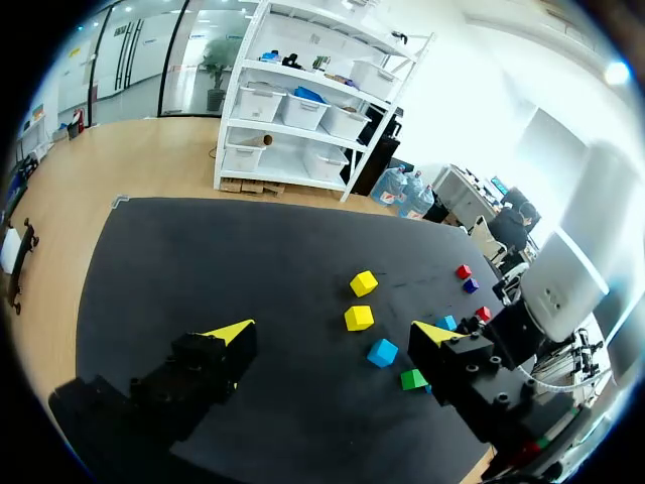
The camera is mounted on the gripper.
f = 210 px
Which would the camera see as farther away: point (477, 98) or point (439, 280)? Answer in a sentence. That's point (477, 98).
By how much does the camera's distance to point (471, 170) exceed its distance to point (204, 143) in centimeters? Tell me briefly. About 73 cm further away.
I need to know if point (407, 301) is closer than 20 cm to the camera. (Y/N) N
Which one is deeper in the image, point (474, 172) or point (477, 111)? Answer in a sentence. Point (474, 172) lies farther out.
